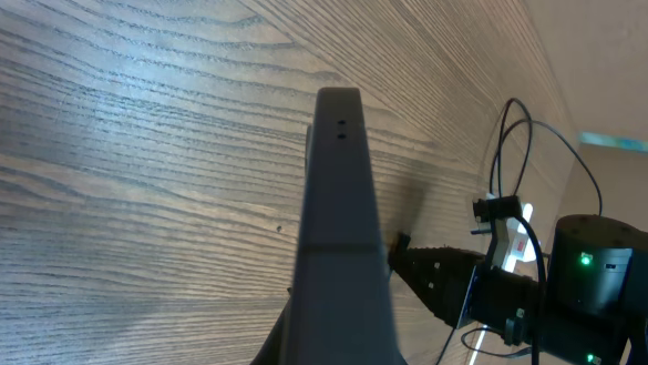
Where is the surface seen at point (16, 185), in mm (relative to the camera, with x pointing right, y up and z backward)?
(-144, -2, -171)

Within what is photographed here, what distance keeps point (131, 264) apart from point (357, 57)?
0.228m

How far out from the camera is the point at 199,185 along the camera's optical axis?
234 millimetres

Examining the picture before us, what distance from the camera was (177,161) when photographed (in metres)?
0.220

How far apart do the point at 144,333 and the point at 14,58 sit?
0.552 ft

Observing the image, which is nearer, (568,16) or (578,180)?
(568,16)

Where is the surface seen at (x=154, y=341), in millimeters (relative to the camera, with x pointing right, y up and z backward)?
(-111, -104, -238)

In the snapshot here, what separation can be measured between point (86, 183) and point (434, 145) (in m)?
0.353

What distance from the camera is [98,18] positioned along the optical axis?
0.177 metres

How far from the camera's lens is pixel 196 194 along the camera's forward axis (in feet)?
0.766

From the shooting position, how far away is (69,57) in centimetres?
17.3

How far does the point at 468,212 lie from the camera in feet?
1.770

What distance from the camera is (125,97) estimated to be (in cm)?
19.3

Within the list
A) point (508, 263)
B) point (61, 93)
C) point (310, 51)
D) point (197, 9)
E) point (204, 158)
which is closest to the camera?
point (61, 93)

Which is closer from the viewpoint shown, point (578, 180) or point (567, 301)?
point (567, 301)

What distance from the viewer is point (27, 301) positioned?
0.185 meters

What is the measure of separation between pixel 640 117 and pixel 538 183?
9.54 inches

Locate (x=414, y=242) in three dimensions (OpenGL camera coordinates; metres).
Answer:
(0.114, -0.075, -0.448)

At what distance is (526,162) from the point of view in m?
0.680

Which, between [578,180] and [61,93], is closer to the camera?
[61,93]

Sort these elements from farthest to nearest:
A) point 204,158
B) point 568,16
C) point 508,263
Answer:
point 508,263, point 568,16, point 204,158

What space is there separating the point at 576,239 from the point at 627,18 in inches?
16.24

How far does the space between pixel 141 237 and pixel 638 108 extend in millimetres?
906
